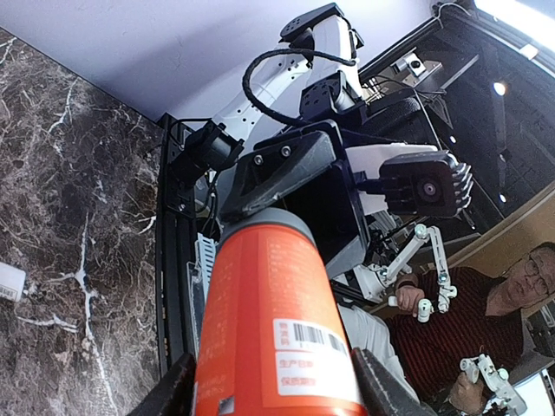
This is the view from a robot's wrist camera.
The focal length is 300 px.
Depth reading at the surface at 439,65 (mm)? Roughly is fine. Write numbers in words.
Six hundred thirty-nine millimetres

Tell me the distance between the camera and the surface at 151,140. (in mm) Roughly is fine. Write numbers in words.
Five hundred eighty millimetres

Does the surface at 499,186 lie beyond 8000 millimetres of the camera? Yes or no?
No

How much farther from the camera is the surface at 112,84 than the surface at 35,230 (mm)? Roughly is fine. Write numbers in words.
Three hundred ten millimetres

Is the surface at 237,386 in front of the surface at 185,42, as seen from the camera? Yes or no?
Yes

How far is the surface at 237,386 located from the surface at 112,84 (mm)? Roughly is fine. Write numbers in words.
Seven hundred twenty-five millimetres

